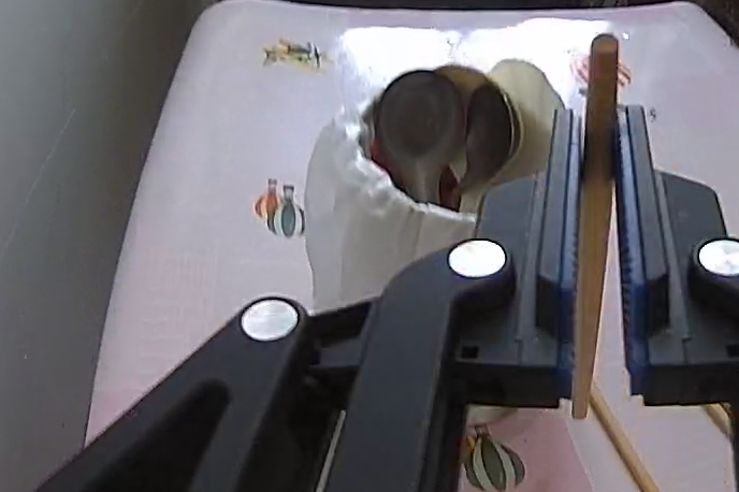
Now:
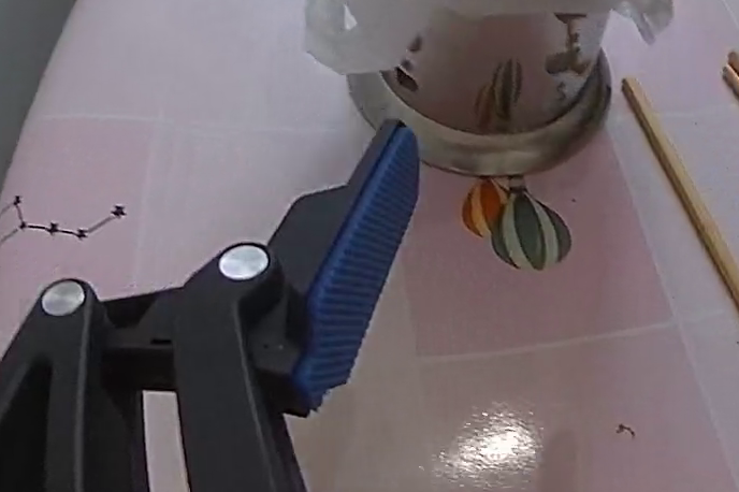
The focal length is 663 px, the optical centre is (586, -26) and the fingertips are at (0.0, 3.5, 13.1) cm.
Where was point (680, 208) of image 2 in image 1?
[607, 439]
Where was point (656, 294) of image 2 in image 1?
out of view
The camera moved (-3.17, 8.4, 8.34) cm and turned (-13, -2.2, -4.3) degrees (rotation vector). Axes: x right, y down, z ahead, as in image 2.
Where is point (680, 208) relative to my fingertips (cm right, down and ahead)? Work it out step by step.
Same point in image 1: (607, 439)
Lens distortion: too large to triangulate
Depth by eye ≈ 26.4 cm
Right of the camera ≈ 3.9 cm
Down from the camera ≈ 9.8 cm
Offset = (right, down, depth) − fingertips = (3.9, 9.8, 26.4) − (0.0, 3.5, 13.1) = (3.9, 6.3, 13.3) cm
Between the fingers? no
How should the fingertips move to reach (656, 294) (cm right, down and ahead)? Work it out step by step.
Same point in image 1: out of view, so can't triangulate
Depth by eye ≈ 22.9 cm
Right of the camera ≈ 2.6 cm
Down from the camera ≈ 12.1 cm
Offset = (right, down, depth) − fingertips = (2.6, 12.1, 22.9) − (0.0, 3.5, 13.1) = (2.6, 8.6, 9.8) cm
Between the fingers? no
